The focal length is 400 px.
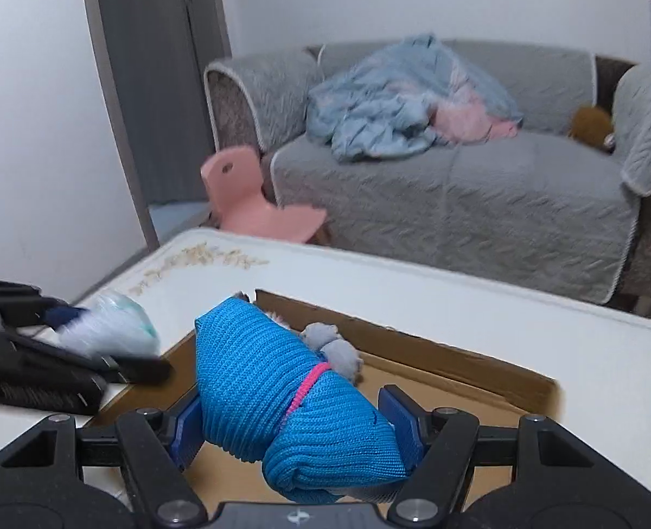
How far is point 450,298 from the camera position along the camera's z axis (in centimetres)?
44.8

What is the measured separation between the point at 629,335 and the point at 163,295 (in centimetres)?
59.4

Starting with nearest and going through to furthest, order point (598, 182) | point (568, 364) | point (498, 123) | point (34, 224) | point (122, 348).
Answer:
point (122, 348), point (568, 364), point (598, 182), point (34, 224), point (498, 123)

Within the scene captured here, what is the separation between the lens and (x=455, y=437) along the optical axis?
0.081m

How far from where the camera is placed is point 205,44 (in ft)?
5.979

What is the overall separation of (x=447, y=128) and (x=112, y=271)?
4.406ft

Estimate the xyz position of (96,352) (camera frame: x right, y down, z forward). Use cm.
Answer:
(-12.1, 4.5, 18.4)

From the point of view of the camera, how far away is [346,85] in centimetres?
138.8

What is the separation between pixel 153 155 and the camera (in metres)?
2.131

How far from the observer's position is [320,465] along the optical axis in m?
0.102

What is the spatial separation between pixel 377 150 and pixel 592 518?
3.898 feet

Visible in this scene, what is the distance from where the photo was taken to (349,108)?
51.32 inches

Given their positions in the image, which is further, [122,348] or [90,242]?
[90,242]

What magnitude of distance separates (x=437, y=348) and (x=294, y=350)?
0.720ft

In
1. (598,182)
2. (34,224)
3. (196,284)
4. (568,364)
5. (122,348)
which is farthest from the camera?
(34,224)

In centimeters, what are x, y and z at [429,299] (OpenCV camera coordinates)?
(12.0, 3.9, 45.3)

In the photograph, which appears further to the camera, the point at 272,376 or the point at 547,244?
the point at 547,244

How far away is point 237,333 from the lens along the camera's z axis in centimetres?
12.9

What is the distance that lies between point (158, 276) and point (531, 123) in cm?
141.1

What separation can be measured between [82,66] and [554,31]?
1798 mm

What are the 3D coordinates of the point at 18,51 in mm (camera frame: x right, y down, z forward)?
(-995, -749, 906)

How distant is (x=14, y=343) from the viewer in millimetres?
139

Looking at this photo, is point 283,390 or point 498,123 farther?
point 498,123
